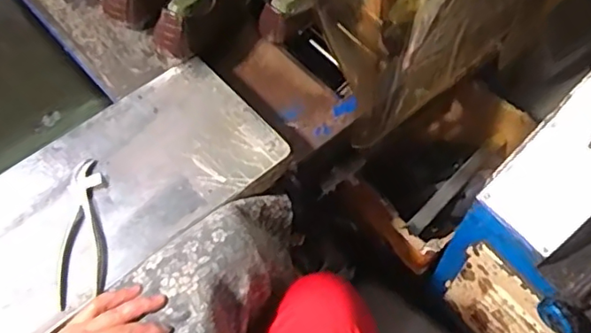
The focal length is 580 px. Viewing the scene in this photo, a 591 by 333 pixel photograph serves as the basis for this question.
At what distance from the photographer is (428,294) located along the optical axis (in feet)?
4.074

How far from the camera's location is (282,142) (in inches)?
30.09

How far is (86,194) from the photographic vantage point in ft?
2.410

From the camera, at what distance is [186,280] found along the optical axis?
604 millimetres

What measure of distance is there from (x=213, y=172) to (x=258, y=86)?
215 mm

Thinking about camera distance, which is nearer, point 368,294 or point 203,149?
point 203,149

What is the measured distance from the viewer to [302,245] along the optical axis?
110.4cm

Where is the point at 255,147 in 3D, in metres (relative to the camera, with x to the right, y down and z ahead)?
(-0.053, -0.025, 0.760)

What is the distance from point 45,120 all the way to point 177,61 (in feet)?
0.675

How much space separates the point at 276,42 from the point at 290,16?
0.166 feet

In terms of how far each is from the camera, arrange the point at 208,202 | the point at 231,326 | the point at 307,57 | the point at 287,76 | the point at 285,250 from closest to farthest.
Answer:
the point at 231,326
the point at 208,202
the point at 285,250
the point at 287,76
the point at 307,57

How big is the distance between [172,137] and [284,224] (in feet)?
0.632

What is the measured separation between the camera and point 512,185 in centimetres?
82.6

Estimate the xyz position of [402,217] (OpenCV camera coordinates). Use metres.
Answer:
(0.211, 0.101, 1.145)

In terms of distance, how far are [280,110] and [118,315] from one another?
411mm

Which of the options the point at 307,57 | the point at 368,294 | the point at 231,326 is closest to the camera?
the point at 231,326

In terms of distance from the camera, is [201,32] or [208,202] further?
[201,32]

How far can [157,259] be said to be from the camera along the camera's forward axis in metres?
0.630

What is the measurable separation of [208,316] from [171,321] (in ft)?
0.138

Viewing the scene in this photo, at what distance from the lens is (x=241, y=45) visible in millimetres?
941

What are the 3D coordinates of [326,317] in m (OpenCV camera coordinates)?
(0.033, 0.165, 0.631)

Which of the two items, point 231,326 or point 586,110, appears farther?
point 586,110

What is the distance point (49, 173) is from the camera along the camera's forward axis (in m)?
0.748
